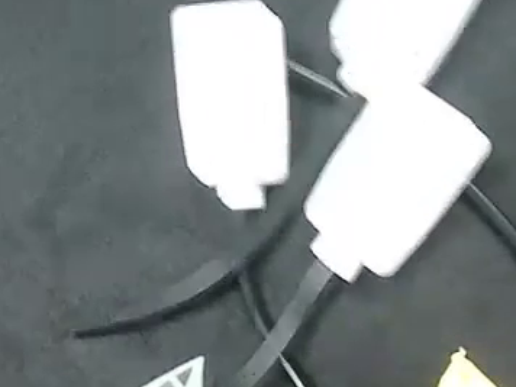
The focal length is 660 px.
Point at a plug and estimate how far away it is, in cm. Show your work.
Location: (228, 42)
Edges: (225, 0), (241, 210)
Size in pixels = sqrt((241 - 225)^2 + (210 - 0)^2) = 211 px
True size ≈ 6.4 cm
Depth = focal length * true size / size in pixels = 660 * 6.4 / 211 = 20.0 cm
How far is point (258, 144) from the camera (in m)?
0.200
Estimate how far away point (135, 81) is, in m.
0.224
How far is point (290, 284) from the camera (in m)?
0.211
